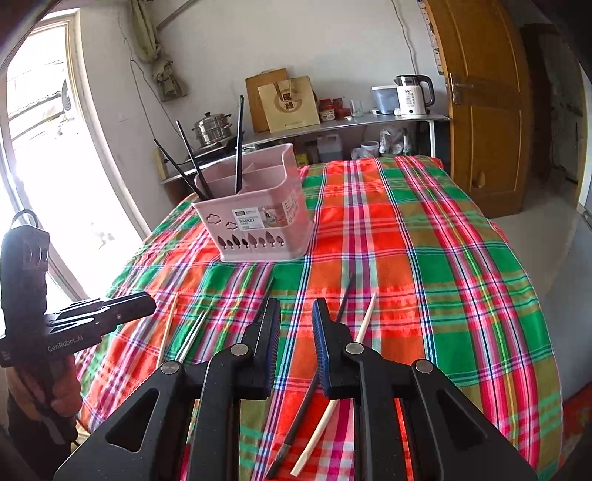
Depth-wise, of the plaid tablecloth at (426, 241) and the light chopstick at (322, 425), the nearer is the light chopstick.
From the viewpoint of this photo, the spot at pixel (115, 216) is 1.221 m away.
Looking through the camera, the spot at pixel (214, 429) is about 0.043 m away.
In the depth comparison of the spot at pixel (397, 304) and the spot at pixel (123, 167), the closer one is the spot at pixel (397, 304).
Along the camera's viewing axis, the spot at pixel (264, 106) is 1.178 m out.
The straight-line distance between the plaid tablecloth at (426, 241) and the light chopstick at (322, 425) is 0.254 m.
The spot at pixel (374, 155) appears at a camera distance of 1.373 m.
Looking through the camera, the spot at pixel (386, 283) is about 0.243 m away.
